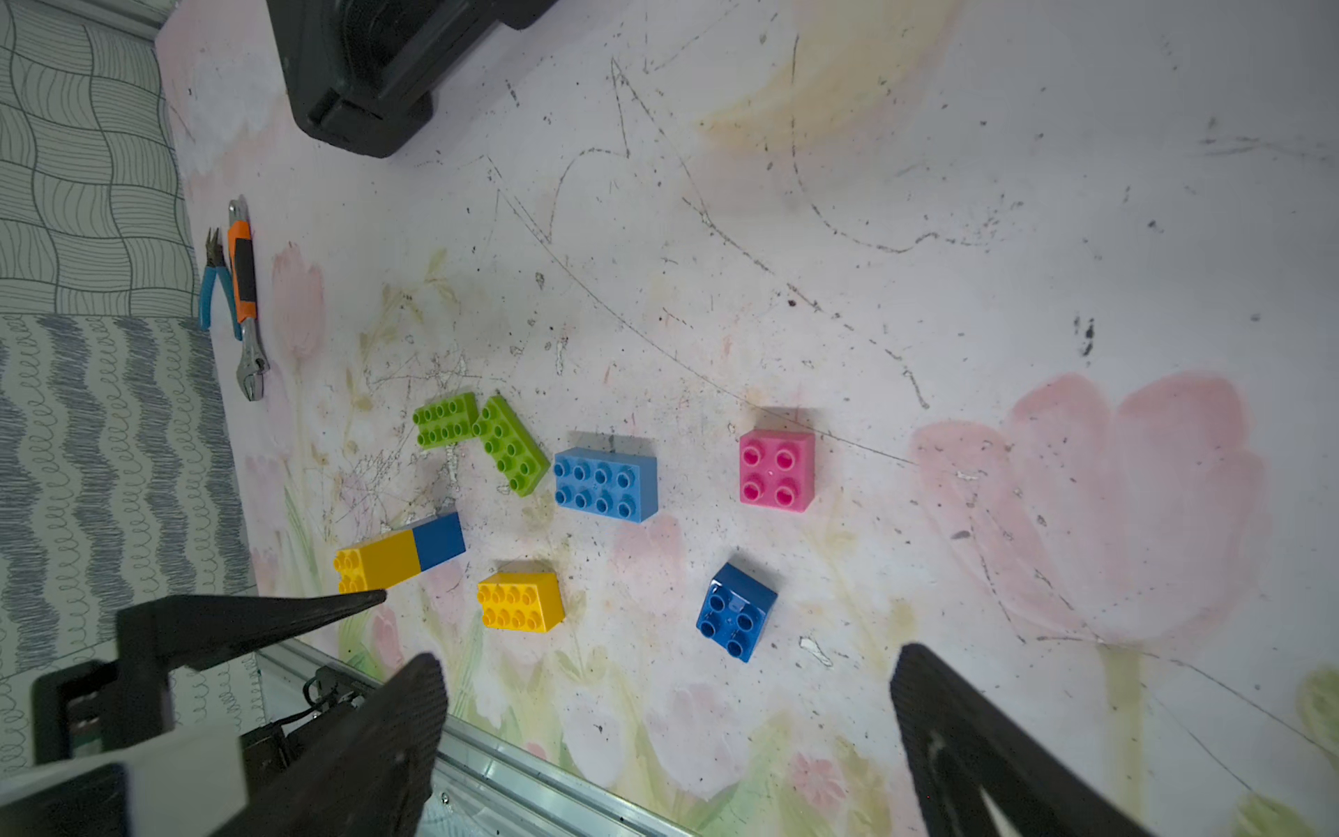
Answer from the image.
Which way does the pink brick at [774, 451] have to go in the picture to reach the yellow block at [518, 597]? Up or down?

Down

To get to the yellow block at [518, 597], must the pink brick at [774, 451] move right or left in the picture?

Left

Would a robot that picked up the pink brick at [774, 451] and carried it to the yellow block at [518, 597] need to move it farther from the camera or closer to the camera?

Farther

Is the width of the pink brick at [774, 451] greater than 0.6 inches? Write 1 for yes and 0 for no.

1

